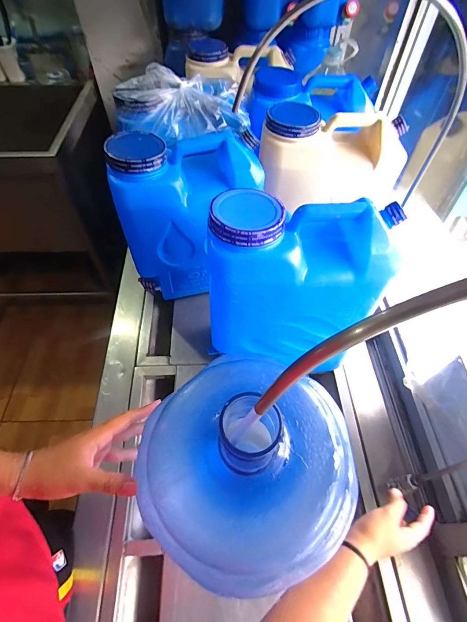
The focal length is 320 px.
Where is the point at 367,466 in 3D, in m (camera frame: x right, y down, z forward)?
(0.298, 0.346, 0.721)

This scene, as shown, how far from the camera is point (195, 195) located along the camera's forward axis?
2.289 feet

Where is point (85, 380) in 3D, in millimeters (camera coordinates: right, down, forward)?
(-789, 372, 1729)

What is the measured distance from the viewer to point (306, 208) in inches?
20.38

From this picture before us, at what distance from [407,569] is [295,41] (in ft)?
4.802

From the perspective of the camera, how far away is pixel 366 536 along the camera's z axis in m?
0.450

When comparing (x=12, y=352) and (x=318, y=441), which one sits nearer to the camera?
(x=318, y=441)

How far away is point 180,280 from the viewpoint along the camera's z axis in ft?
2.793

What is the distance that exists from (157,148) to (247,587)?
695mm

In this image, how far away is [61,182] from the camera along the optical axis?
1.518m

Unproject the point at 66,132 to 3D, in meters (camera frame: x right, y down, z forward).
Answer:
(-0.556, -0.596, 1.081)

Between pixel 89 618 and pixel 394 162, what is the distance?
3.654 ft

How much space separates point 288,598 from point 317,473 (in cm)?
18.0

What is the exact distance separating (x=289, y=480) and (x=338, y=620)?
8.11 inches

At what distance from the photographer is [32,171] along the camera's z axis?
1007 mm

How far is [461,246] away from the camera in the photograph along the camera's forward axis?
5.519ft

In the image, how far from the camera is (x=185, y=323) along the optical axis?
0.909 meters

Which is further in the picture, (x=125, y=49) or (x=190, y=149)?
(x=125, y=49)

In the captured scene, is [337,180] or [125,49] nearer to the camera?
[337,180]

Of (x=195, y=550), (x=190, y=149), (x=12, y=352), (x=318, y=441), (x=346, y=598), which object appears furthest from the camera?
(x=12, y=352)

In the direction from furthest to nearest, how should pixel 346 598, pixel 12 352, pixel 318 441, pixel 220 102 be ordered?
1. pixel 12 352
2. pixel 220 102
3. pixel 346 598
4. pixel 318 441

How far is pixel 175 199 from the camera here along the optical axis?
2.227 ft

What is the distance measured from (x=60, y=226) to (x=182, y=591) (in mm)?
1654
